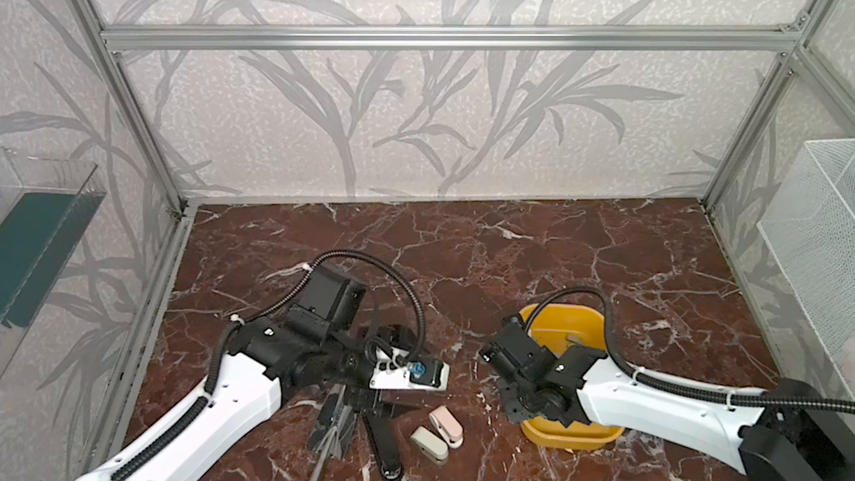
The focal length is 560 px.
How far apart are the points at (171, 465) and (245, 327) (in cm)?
16.7
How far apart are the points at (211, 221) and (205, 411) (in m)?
0.787
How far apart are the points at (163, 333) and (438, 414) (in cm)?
52.7
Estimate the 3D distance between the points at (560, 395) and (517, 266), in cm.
51.7
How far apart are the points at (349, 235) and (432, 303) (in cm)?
24.0
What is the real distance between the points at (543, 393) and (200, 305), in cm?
70.6
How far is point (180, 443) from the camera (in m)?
0.466
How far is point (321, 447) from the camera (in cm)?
88.6
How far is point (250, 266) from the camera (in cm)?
112.8
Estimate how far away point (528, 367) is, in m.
0.694
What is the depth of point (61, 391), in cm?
89.3
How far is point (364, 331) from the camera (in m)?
0.728
